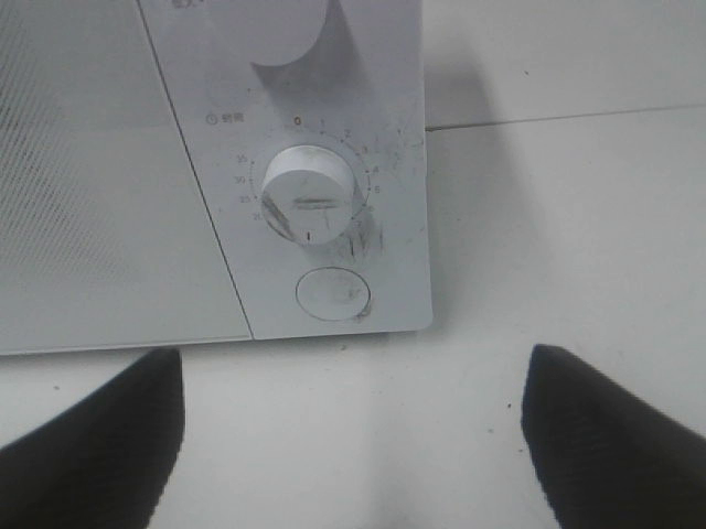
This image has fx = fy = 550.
Operator: What is the vector from the point where the gripper's fingertips close together to the round button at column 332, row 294? Camera axes: x right, y up, z backward. Unit: centimeters.
Robot: (-1.0, 0.7, -14.1)
